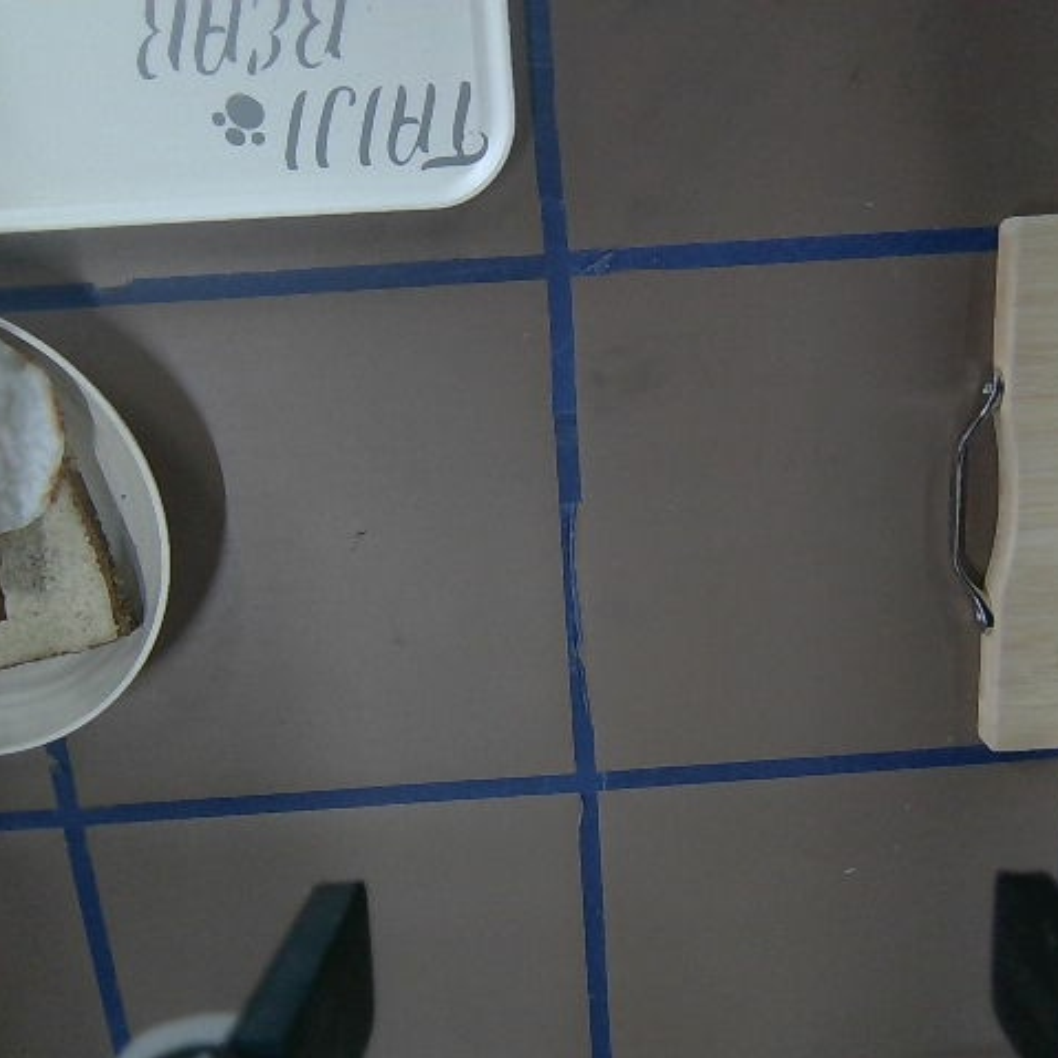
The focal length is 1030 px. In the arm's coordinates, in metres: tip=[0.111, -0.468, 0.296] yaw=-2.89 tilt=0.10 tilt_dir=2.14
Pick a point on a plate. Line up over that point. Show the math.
Plate: at (127, 641)
Going straight down, the gripper lands at: (605, 521)
Offset right in the image: about -0.209 m
Offset up in the image: about -0.044 m
Image right, in the arm's axes = (cos(yaw), sin(yaw)) = (cos(-2.89), sin(-2.89)) = (-0.969, -0.249)
Image up, in the arm's axes = (-sin(yaw), cos(yaw)) = (0.249, -0.969)
Move = offset right * image right + offset up * image up = -0.209 * (-0.969, -0.249) + (-0.044) * (0.249, -0.969) = (0.192, 0.095) m
Goal = tip + move = (0.111, -0.468) + (0.192, 0.095) = (0.303, -0.373) m
Length of the move = sqrt(0.192^2 + 0.095^2) = 0.214 m
Already lined up (within 0.02 m)? 0.214 >= 0.02, so no
